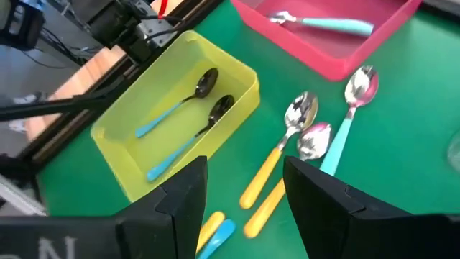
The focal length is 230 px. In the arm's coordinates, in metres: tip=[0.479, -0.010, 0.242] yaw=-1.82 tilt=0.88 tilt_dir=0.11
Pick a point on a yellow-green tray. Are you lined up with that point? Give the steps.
Yellow-green tray: at (241, 75)
Going straight down, the gripper lands at: (307, 212)
Error right in the picture ~ -0.071 m
Error up in the picture ~ 0.209 m
Picture right, in the arm's axes = (cos(yaw), sin(yaw)) = (cos(-1.82), sin(-1.82)) = (-0.247, -0.969)
Picture up, in the arm's axes = (-sin(yaw), cos(yaw)) = (0.969, -0.247)
Move = error right * picture right + error up * picture up = -0.071 * (-0.247, -0.969) + 0.209 * (0.969, -0.247) = (0.220, 0.017) m
Goal = tip + move = (0.479, -0.010) + (0.220, 0.017) = (0.699, 0.007) m
Distance to move = sqrt(0.220**2 + 0.017**2) = 0.221 m
Lined up (within 0.02 m)? 0.221 >= 0.02, so no
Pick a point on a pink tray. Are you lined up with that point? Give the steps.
Pink tray: at (338, 61)
Going straight down, the gripper lands at: (307, 212)
Error right in the picture ~ 0.070 m
Error up in the picture ~ 0.172 m
Picture right, in the arm's axes = (cos(yaw), sin(yaw)) = (cos(-1.82), sin(-1.82)) = (-0.247, -0.969)
Picture up, in the arm's axes = (-sin(yaw), cos(yaw)) = (0.969, -0.247)
Move = error right * picture right + error up * picture up = 0.070 * (-0.247, -0.969) + 0.172 * (0.969, -0.247) = (0.149, -0.110) m
Goal = tip + move = (0.479, -0.010) + (0.149, -0.110) = (0.628, -0.120) m
Distance to move = sqrt(0.149**2 + (-0.110)**2) = 0.185 m
Lined up (within 0.02 m)? 0.185 >= 0.02, so no
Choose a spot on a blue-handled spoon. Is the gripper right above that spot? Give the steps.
Blue-handled spoon: at (343, 129)
Going straight down, the gripper lands at: (307, 212)
Error right in the picture ~ 0.064 m
Error up in the picture ~ 0.103 m
Picture right, in the arm's axes = (cos(yaw), sin(yaw)) = (cos(-1.82), sin(-1.82)) = (-0.247, -0.969)
Picture up, in the arm's axes = (-sin(yaw), cos(yaw)) = (0.969, -0.247)
Move = error right * picture right + error up * picture up = 0.064 * (-0.247, -0.969) + 0.103 * (0.969, -0.247) = (0.084, -0.087) m
Goal = tip + move = (0.479, -0.010) + (0.084, -0.087) = (0.563, -0.097) m
Distance to move = sqrt(0.084**2 + (-0.087)**2) = 0.121 m
Lined up (within 0.02 m)? 0.121 >= 0.02, so no
